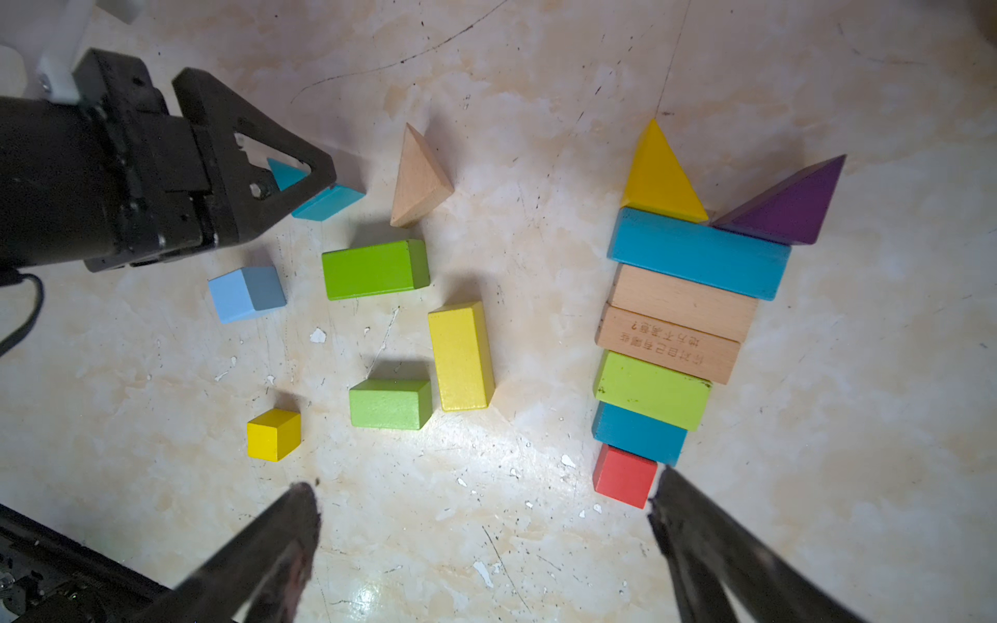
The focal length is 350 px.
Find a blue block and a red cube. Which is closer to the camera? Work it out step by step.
Blue block: pixel (701, 254), depth ≈ 19.7 cm
Red cube: pixel (624, 472), depth ≈ 21.7 cm
Depths: 19.7 < 21.7
Closer: blue block
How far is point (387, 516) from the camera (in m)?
0.270
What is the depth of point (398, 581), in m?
0.274
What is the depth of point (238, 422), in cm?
28.8
